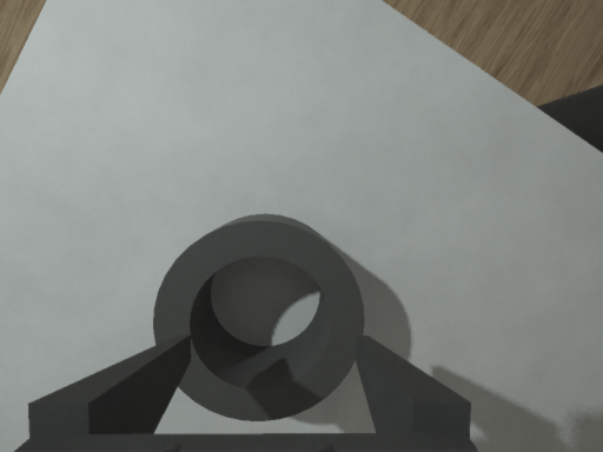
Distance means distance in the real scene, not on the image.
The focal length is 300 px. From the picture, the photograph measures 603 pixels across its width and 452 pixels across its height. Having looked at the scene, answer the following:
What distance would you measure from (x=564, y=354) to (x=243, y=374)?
9.58 inches

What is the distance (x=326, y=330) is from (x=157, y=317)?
0.093 m

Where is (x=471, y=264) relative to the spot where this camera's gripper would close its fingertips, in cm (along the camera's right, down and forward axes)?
(13.6, -2.9, 7.7)

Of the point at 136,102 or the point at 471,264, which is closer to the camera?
the point at 136,102

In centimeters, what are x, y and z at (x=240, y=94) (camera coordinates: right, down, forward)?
(-3.9, -8.5, 19.4)

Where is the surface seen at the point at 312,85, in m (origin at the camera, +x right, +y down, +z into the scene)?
(0.007, -0.092, 0.196)

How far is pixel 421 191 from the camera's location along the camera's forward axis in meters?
0.209

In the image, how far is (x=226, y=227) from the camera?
6.10 inches

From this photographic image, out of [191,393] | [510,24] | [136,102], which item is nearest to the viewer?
[191,393]

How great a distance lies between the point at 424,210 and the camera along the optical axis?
0.690 ft

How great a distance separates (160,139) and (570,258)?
0.992ft

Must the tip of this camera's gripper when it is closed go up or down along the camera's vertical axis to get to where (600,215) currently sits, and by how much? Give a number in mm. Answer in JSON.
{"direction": "up", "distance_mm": 64}

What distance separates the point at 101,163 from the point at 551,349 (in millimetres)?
349

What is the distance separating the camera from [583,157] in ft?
0.700

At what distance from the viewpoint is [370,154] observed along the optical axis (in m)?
0.203

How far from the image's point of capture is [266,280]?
209mm

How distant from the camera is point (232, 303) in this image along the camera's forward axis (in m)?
0.209

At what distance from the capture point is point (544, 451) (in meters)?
0.239

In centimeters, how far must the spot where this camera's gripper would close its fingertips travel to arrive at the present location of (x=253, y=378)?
5.1

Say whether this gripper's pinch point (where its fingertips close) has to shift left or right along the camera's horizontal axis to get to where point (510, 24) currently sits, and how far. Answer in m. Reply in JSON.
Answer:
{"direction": "right", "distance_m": 0.652}

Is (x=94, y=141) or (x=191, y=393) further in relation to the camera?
(x=94, y=141)

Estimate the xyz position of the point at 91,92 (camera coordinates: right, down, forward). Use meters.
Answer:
(-0.132, -0.084, 0.188)

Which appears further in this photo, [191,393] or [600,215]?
[600,215]

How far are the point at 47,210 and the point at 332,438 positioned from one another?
0.220m

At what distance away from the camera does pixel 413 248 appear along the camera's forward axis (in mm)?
213

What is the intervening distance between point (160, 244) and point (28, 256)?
0.085m

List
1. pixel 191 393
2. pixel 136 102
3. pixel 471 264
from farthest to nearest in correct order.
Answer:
pixel 471 264, pixel 136 102, pixel 191 393
